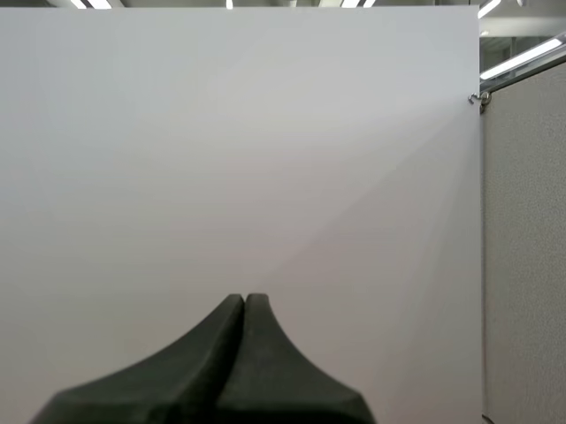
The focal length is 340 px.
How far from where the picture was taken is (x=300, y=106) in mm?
569

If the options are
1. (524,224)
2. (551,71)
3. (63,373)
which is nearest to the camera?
(551,71)

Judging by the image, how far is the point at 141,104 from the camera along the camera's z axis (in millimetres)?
550

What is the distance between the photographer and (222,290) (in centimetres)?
58.2

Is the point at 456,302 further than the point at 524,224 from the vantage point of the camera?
Yes

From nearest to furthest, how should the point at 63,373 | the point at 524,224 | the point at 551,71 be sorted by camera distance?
the point at 551,71, the point at 524,224, the point at 63,373

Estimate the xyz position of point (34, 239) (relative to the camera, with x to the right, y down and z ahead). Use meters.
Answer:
(-0.409, 0.040, 0.553)

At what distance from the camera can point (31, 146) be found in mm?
543

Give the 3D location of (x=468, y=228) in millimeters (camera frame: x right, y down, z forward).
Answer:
(328, 23, 610)

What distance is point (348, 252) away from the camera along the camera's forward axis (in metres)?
0.594

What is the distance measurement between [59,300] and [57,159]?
0.233 meters

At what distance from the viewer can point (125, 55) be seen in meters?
0.542

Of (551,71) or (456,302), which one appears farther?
(456,302)

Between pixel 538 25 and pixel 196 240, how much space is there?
3.318 meters

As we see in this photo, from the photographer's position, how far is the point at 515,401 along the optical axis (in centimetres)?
57.0

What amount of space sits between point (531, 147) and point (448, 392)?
0.450m

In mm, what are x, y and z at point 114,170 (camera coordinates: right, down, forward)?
(-278, -73, 555)

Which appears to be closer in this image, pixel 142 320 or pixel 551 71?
pixel 551 71

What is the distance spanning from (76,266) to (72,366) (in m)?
0.171

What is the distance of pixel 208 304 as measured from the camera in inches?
22.88

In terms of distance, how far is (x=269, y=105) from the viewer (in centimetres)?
56.5

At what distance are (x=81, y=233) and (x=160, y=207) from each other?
0.135 metres

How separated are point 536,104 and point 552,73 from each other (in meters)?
0.044
